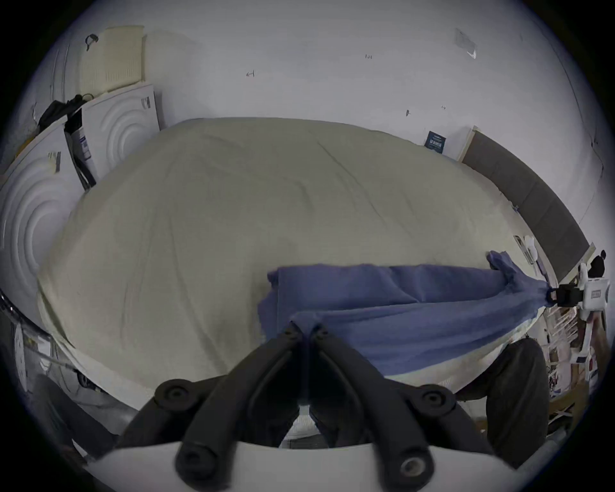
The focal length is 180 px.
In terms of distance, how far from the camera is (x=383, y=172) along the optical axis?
0.44 meters

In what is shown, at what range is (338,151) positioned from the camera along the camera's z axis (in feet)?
1.61

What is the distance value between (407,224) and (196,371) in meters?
0.38

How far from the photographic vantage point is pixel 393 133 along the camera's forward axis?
96.1 cm

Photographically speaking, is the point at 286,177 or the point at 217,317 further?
the point at 286,177

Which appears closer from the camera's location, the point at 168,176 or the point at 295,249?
the point at 295,249

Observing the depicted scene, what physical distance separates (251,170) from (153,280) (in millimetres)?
284

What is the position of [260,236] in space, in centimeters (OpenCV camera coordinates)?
(-6.5, -1.4, 24.1)

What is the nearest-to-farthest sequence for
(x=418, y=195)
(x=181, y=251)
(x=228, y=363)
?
1. (x=228, y=363)
2. (x=181, y=251)
3. (x=418, y=195)

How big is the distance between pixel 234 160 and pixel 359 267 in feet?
1.22

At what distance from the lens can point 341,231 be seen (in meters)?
0.27

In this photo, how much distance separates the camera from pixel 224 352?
146 millimetres

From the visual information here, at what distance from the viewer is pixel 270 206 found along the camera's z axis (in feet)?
0.93

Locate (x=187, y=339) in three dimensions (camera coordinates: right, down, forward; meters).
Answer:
(-0.125, 0.096, 0.146)

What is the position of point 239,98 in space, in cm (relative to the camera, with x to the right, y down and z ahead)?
(-39.6, -86.0, 77.6)

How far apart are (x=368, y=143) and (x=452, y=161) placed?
0.76 metres

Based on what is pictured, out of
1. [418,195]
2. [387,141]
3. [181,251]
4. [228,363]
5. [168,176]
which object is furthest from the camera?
[387,141]

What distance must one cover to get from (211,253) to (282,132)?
0.55 meters

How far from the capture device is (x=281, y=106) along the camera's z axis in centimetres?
84.1

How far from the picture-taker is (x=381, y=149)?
602 millimetres

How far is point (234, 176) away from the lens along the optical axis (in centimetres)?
33.5

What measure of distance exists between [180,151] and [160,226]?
1.171 ft

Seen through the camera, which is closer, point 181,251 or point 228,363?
point 228,363
